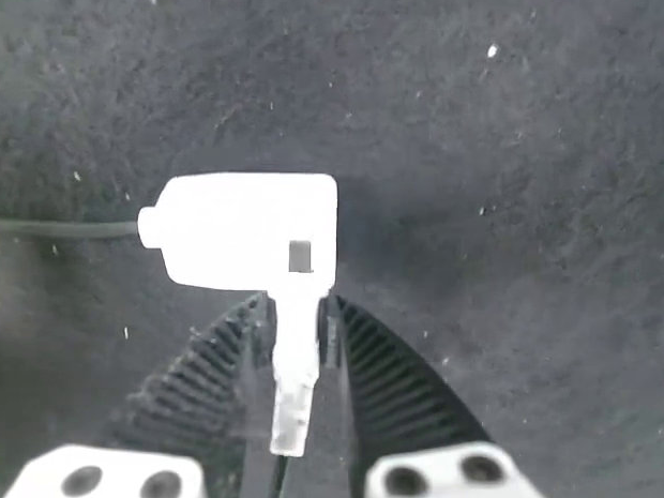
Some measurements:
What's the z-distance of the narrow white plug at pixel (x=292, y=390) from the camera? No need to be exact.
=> Roughly 5 inches
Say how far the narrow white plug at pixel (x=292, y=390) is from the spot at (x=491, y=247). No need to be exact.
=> Roughly 3 inches
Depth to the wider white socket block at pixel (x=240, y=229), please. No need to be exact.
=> Roughly 5 inches
